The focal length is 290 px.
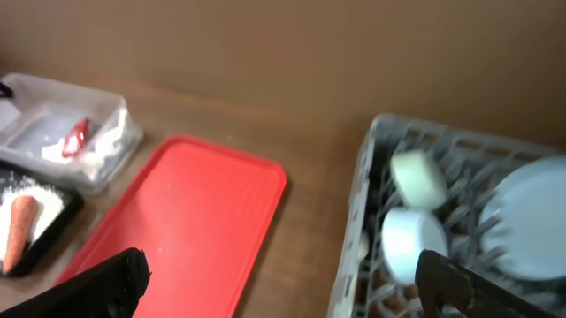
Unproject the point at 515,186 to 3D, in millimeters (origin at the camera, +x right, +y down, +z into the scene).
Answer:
(397, 48, 480)

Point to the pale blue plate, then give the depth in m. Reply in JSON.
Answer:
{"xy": [531, 216], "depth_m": 0.459}

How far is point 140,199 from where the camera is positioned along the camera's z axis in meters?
0.58

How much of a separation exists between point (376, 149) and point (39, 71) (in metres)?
0.96

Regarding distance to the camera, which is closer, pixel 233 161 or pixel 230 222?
pixel 230 222

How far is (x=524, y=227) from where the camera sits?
461 mm

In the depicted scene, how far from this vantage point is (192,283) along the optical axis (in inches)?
18.98

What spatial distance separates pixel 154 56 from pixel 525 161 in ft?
2.70

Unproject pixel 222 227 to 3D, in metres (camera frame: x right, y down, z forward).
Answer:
(-0.109, 0.131, 0.541)

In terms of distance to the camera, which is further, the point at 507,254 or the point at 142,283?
the point at 507,254

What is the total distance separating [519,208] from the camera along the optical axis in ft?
1.55

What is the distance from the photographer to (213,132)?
684mm

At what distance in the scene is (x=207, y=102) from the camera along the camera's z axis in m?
0.74

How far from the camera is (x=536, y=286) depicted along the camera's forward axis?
456 mm

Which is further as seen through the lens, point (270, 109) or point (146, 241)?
point (270, 109)

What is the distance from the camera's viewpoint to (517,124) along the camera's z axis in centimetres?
57.1

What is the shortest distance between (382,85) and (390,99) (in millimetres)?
41

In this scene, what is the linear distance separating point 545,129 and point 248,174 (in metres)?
0.60
